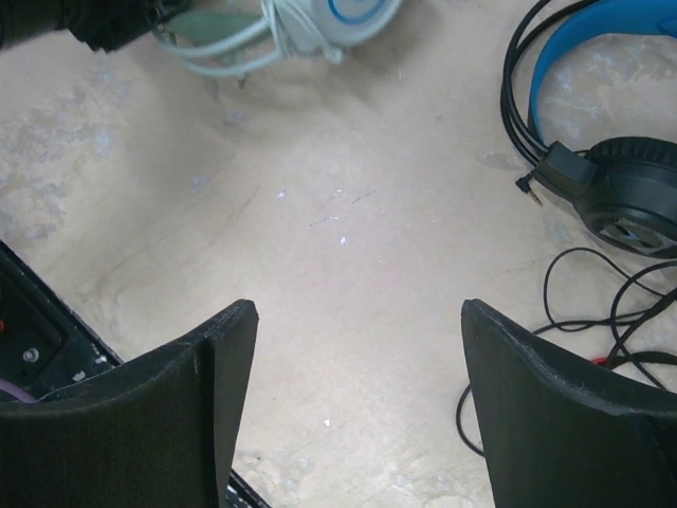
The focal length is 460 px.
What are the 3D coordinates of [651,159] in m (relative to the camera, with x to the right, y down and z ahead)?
(0.203, -0.061, 0.286)

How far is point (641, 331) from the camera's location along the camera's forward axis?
14.28 inches

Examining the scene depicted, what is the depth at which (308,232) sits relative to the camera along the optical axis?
1.382 feet

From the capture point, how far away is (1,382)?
0.461 m

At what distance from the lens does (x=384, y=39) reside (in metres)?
0.410

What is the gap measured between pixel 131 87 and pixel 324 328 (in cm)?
30.0

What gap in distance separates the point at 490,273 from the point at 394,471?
0.195 meters

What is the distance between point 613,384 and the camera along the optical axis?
0.076m

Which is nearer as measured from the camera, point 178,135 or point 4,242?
point 178,135

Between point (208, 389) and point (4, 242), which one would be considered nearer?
point (208, 389)

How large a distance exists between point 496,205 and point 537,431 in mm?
329

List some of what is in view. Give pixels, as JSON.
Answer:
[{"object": "blue headband", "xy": [599, 21]}]

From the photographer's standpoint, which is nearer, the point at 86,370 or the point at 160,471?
the point at 160,471

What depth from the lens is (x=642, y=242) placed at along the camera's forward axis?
31.9cm

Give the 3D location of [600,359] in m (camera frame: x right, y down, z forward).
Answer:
(0.217, 0.087, 0.366)

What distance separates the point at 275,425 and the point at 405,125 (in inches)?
11.70

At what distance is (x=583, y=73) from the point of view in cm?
37.6

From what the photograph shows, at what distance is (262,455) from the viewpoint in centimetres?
42.6
